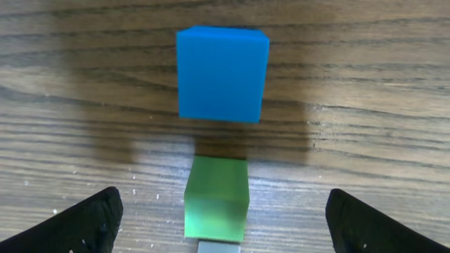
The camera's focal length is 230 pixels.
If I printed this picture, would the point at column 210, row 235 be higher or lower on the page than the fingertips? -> Lower.
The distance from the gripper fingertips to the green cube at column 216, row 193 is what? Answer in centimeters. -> 0.9 centimeters.
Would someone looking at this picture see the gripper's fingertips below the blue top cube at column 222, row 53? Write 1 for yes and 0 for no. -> 1.
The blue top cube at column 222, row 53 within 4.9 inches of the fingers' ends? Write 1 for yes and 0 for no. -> 1
